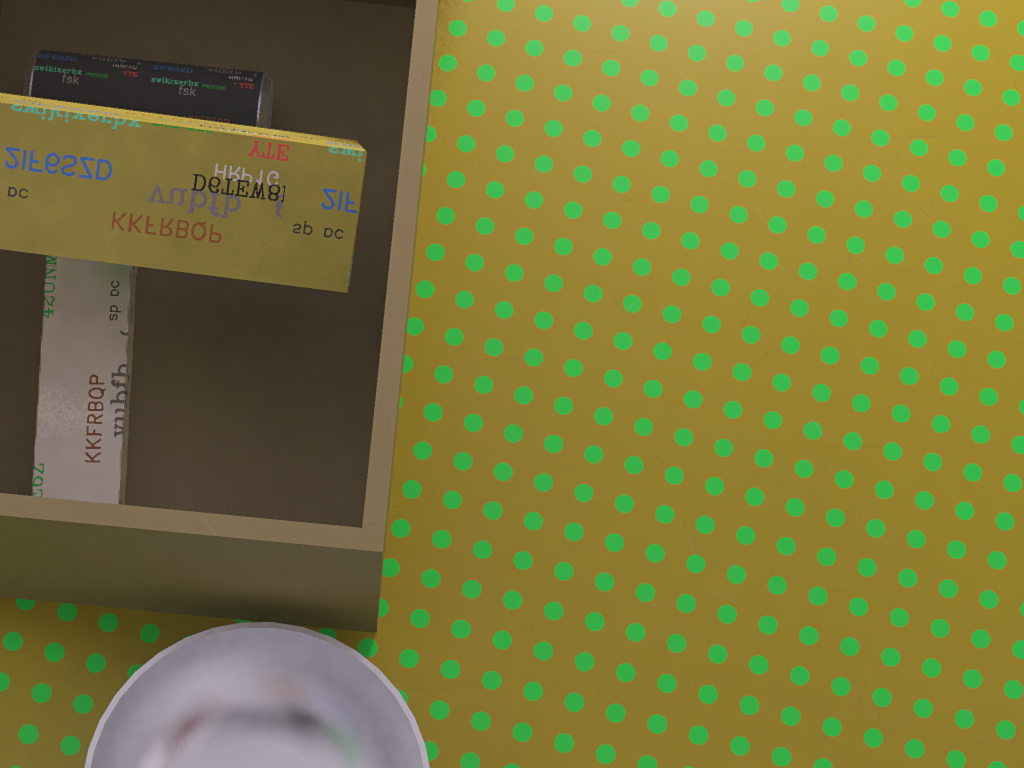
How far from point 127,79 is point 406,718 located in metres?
0.386

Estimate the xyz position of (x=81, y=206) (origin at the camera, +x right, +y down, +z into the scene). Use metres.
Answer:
(-0.215, -0.089, 1.411)

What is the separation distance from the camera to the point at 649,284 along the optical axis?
159.1cm

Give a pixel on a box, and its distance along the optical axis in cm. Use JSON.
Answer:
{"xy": [84, 381], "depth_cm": 150.9}

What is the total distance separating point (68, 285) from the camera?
1.525 m

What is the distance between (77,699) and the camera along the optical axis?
149.8 centimetres

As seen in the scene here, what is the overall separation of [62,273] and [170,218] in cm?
13.3

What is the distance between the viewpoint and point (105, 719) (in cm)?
144.2

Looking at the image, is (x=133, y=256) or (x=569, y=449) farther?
(x=569, y=449)

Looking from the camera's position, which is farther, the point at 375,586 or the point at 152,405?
the point at 152,405

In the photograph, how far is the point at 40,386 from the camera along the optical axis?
1.507 metres

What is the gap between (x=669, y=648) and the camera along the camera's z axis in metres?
1.526

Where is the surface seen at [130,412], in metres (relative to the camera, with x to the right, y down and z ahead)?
(-0.209, 0.016, 1.546)

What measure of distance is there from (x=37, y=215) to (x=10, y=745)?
287mm

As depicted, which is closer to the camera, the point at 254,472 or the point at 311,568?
the point at 311,568

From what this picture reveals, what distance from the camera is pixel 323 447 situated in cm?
154.6

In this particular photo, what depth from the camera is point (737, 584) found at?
1540 millimetres

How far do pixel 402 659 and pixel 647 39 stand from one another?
394 millimetres
